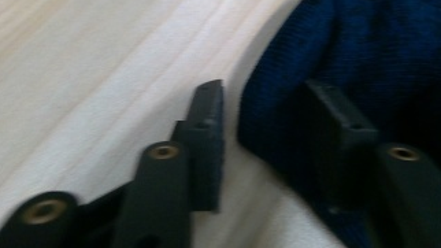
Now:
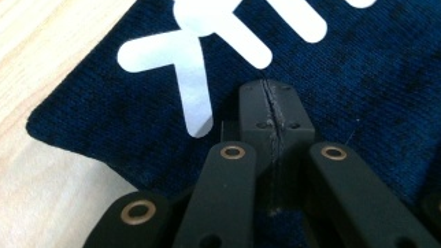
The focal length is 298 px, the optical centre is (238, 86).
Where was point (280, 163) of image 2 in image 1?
moved
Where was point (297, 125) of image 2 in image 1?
on the gripper
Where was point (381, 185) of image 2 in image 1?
on the gripper
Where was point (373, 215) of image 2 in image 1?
on the gripper
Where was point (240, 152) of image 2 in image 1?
on the gripper
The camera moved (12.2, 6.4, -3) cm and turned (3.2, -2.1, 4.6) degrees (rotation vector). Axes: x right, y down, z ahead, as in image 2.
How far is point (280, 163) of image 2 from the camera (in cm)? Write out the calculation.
In image 1: it moved, so can't triangulate
Estimated depth ≈ 8.2 cm
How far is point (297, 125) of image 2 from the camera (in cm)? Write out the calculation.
In image 1: it moves with the camera, so can't triangulate
Estimated depth ≈ 8.2 cm
